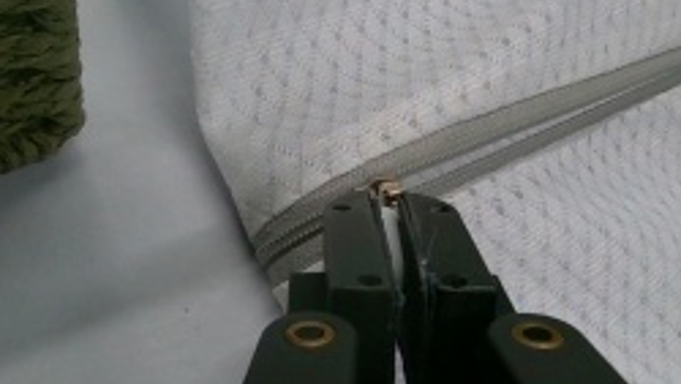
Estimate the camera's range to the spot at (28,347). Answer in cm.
About 9.8 cm from the camera.
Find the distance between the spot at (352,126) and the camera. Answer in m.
Depth: 0.123 m.
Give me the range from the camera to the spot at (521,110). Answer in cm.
It's roughly 15.3 cm from the lens.
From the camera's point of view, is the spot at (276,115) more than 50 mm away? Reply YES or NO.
YES
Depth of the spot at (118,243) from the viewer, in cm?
I'd estimate 11.4 cm.
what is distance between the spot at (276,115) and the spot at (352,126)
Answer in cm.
I'd say 1.6 cm.
